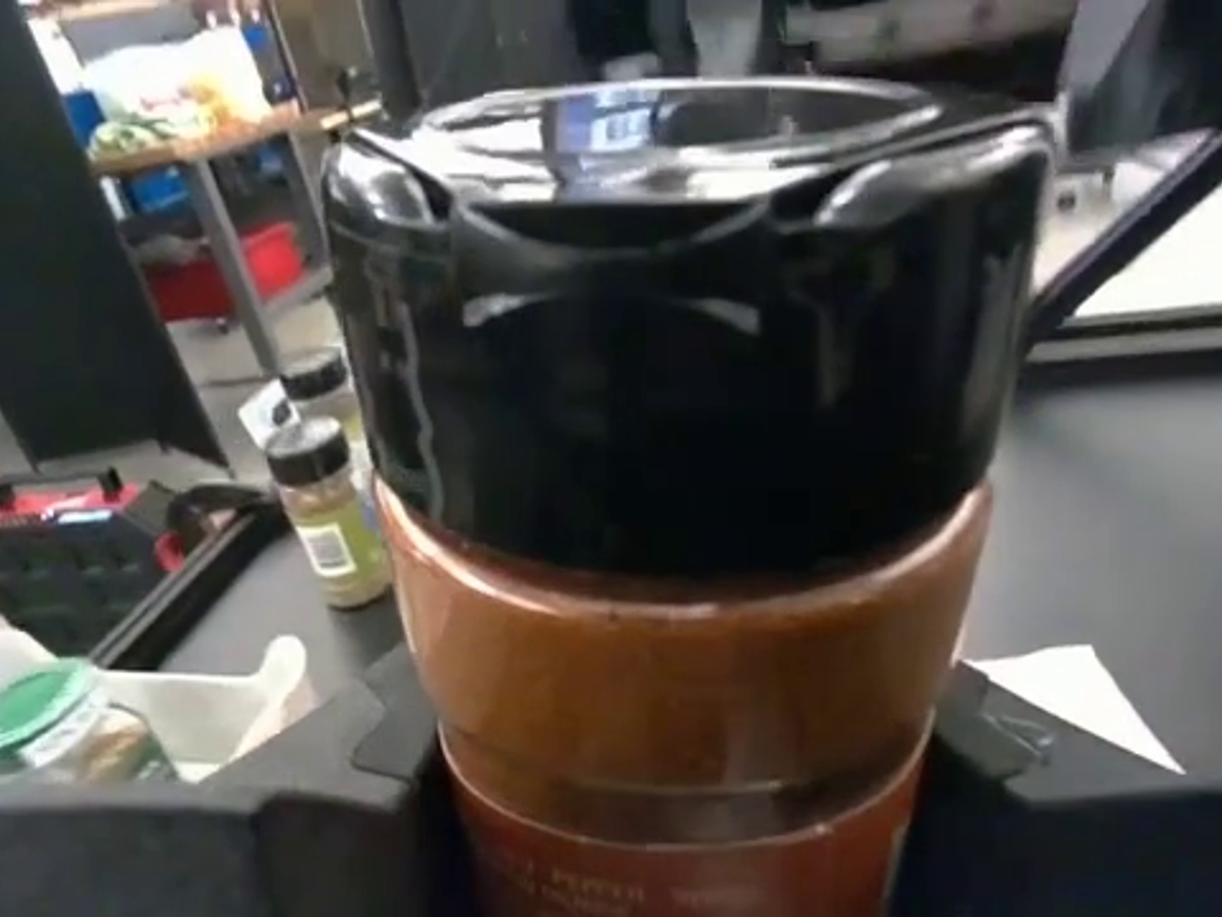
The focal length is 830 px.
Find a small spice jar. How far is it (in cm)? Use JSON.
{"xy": [306, 449], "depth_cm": 44.2}
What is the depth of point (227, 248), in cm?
276.0
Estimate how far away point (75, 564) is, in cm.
180.8
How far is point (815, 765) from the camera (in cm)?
5.5
